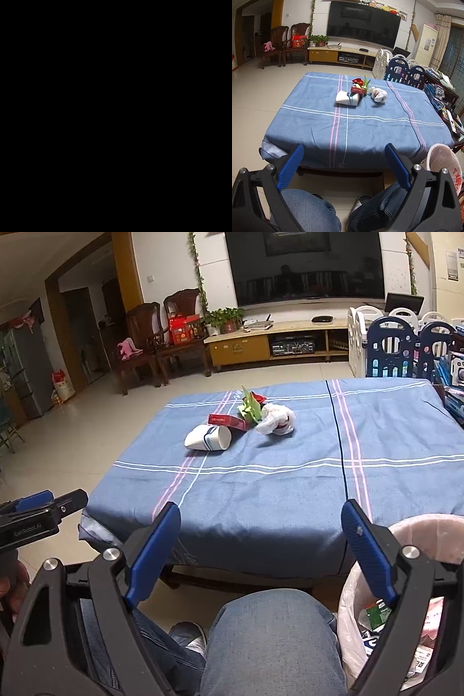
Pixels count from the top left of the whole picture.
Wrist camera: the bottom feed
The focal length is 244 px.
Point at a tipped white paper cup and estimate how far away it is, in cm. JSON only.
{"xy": [208, 439], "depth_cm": 51.4}
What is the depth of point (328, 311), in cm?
237.5
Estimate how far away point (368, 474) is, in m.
0.400
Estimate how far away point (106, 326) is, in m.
3.839
